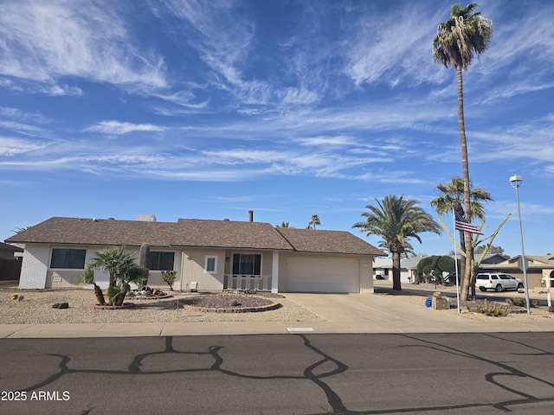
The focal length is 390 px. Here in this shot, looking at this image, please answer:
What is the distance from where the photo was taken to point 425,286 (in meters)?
46.6

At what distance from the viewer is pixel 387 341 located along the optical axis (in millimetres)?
11109

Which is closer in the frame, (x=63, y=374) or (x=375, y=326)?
(x=63, y=374)

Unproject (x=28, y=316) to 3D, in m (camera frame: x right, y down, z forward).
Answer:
(-8.43, 3.71, 13.32)

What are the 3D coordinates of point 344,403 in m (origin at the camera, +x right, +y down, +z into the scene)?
(1.02, 2.93, 5.88)

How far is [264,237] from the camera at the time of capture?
88.0 ft

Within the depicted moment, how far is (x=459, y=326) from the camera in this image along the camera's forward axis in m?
14.5

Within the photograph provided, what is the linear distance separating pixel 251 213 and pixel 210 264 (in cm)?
959

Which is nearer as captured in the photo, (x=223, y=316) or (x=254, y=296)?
(x=223, y=316)

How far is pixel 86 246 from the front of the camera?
24500mm

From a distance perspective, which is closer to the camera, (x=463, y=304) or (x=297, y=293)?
(x=463, y=304)

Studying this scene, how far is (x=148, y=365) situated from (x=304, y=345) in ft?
13.1

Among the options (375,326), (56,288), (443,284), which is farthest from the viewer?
(443,284)

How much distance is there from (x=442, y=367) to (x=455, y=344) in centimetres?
314

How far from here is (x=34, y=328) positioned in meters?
11.5

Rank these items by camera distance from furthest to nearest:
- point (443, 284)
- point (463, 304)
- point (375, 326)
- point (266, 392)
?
point (443, 284)
point (463, 304)
point (375, 326)
point (266, 392)

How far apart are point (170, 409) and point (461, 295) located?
1910 centimetres

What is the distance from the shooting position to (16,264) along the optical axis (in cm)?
3212

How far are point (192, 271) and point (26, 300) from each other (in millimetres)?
9041

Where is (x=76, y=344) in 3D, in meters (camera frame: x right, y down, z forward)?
(-4.88, 3.34, 9.57)

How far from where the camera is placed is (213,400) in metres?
5.86

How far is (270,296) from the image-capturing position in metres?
22.0

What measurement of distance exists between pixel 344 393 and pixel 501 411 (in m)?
2.25
